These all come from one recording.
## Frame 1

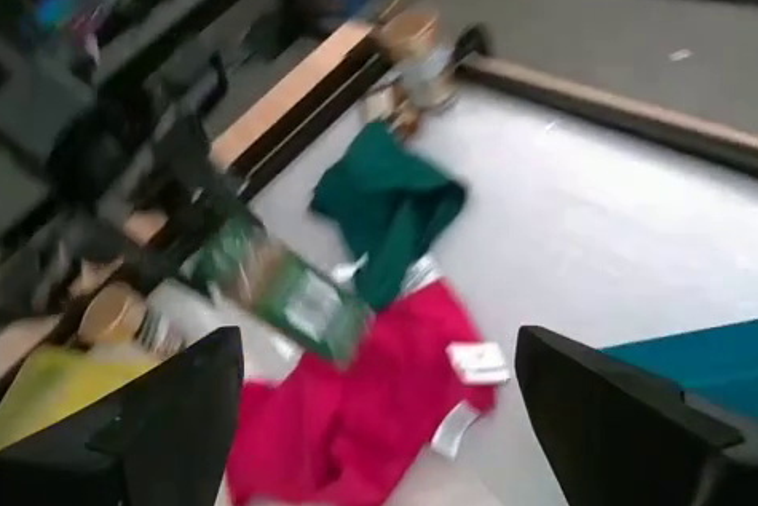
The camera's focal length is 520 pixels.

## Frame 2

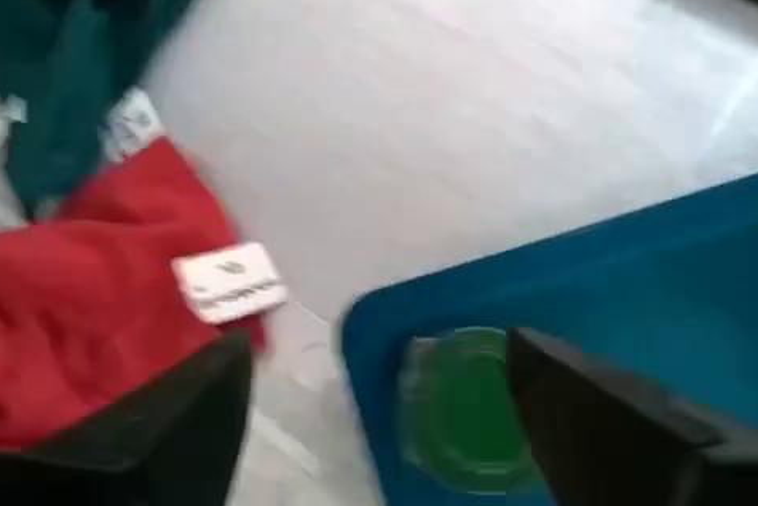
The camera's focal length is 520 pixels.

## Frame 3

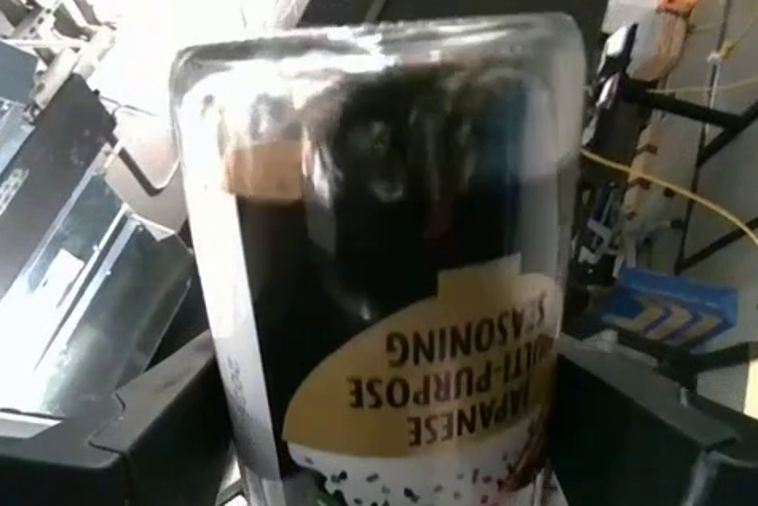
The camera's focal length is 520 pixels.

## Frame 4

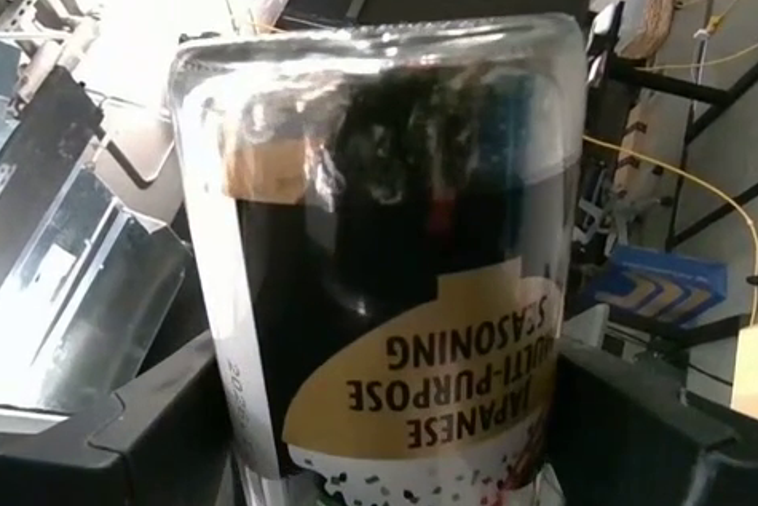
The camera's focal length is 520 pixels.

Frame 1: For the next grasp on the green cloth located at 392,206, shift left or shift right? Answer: It's right for the green cloth located at 392,206.
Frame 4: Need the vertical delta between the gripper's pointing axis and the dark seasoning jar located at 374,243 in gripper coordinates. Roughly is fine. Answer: The dark seasoning jar located at 374,243 is 3 cm up.
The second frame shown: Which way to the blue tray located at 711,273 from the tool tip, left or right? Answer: For the blue tray located at 711,273, it's right.
